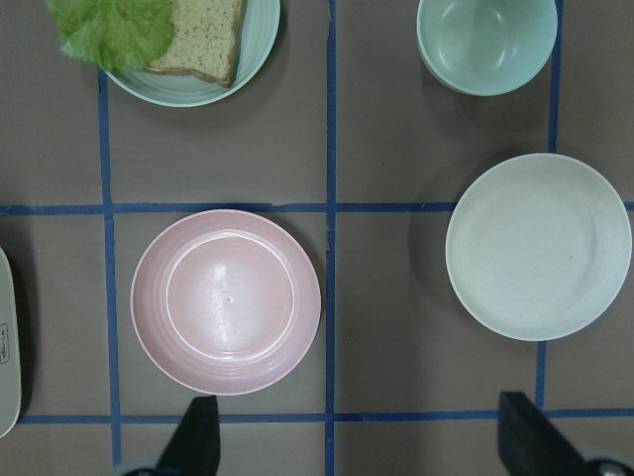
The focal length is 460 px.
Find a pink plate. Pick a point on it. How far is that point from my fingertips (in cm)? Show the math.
Where the fingertips would meet: pixel (355, 404), depth ≈ 16.0 cm
Pink plate: pixel (225, 300), depth ≈ 50.9 cm
Ahead = object depth - fingertip depth = 50.9 - 16.0 = 34.9 cm
Right of the fingertips ≈ -11.7 cm
Down from the fingertips ≈ 1.0 cm
Straight-line distance = √(ahead² + right² + down²) = √(34.9² + (-11.7)² + 1.0²) = 36.8 cm
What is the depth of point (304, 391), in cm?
52.3
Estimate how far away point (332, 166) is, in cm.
50.1
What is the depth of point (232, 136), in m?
0.50
